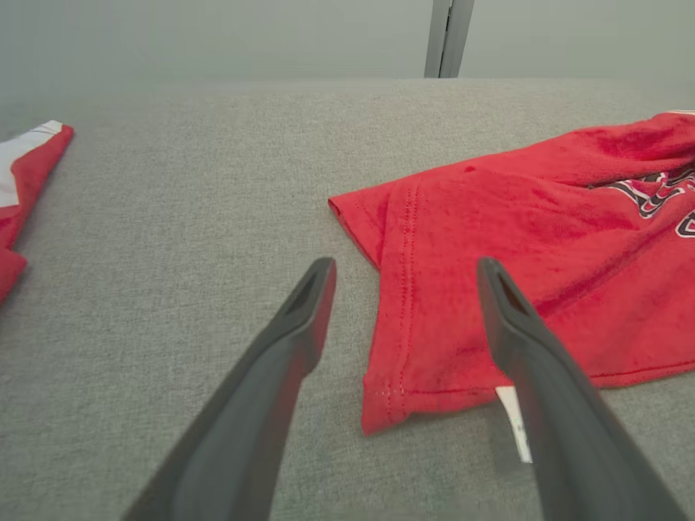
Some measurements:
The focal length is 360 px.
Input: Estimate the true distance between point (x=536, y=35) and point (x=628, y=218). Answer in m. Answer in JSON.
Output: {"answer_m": 0.632}
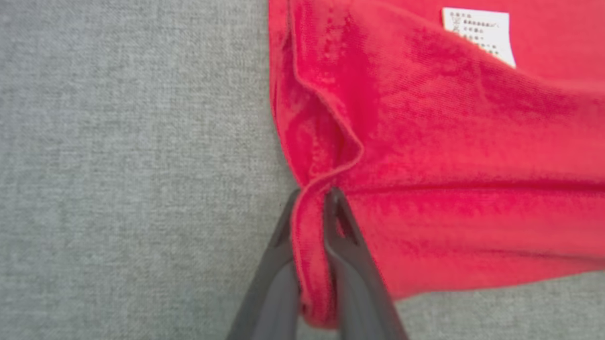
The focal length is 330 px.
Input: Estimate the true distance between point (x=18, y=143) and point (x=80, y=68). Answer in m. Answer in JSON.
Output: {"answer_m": 0.030}
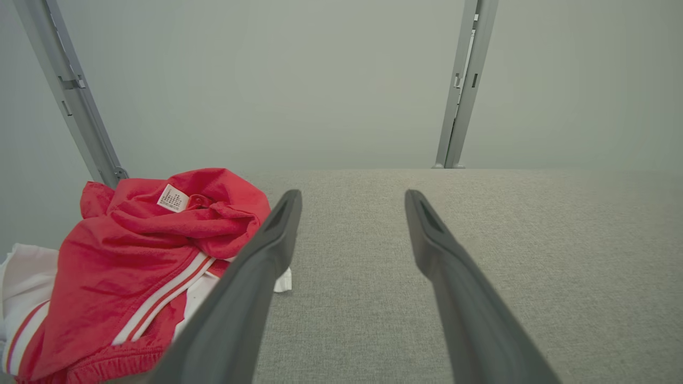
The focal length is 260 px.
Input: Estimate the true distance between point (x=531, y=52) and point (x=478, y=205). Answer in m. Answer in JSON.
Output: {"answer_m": 0.532}
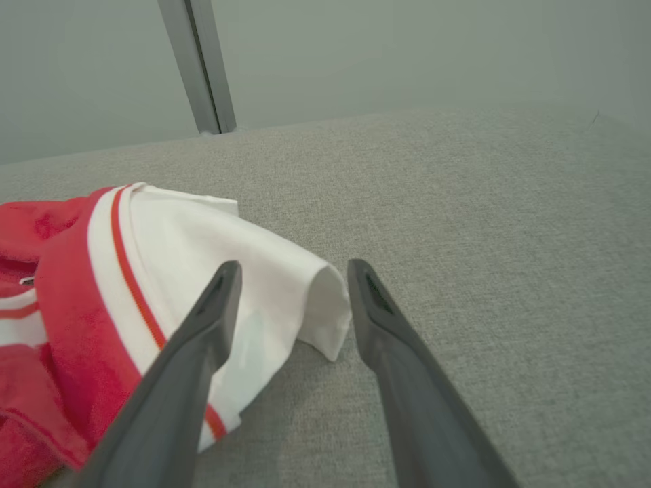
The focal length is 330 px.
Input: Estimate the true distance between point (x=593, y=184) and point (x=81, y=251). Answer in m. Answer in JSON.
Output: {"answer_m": 0.299}
